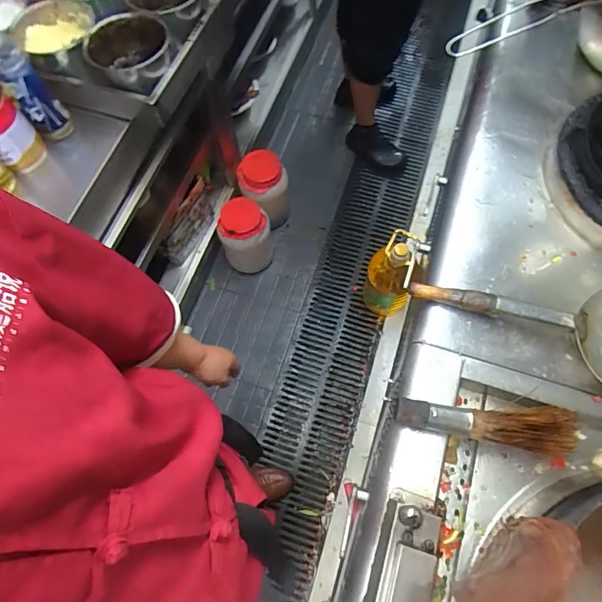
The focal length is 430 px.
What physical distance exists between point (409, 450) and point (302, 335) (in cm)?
91.8

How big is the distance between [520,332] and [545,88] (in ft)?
2.184

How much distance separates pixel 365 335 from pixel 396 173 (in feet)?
2.297

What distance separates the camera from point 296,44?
73.06 inches

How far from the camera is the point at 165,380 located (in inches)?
19.74

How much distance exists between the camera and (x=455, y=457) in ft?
2.187

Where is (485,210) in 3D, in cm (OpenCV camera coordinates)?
(33.4, -16.4, 77.6)

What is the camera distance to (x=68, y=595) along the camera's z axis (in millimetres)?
222

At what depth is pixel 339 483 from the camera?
1344mm

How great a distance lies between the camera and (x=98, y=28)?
88.7cm

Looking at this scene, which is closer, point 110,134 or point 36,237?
point 36,237

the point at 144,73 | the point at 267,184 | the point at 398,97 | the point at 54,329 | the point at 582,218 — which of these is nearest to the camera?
the point at 54,329

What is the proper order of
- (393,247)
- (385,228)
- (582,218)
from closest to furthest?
(582,218), (393,247), (385,228)

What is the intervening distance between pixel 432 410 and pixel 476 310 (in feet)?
0.599

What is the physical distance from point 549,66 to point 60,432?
3.811 ft

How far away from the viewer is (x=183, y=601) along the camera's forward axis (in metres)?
0.295

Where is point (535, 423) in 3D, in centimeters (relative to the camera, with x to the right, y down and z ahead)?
(33.2, 17.3, 60.8)

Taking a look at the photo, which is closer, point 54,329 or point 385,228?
point 54,329

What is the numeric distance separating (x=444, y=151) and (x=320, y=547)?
1.554 meters

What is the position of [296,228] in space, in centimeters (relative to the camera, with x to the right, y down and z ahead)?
(-1.9, -28.4, 167.5)

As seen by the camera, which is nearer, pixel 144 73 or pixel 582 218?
pixel 582 218

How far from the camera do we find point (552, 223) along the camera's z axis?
0.765 m

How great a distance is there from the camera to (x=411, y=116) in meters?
2.028
